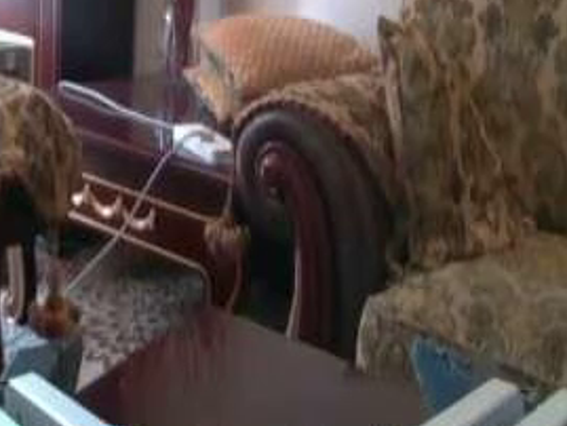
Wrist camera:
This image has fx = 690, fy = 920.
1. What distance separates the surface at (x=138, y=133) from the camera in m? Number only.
1.73
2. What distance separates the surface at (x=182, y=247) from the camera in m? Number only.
1.60
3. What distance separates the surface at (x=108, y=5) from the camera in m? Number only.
2.48
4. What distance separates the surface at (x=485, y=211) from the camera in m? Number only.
1.49
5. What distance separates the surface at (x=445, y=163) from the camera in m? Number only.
1.42
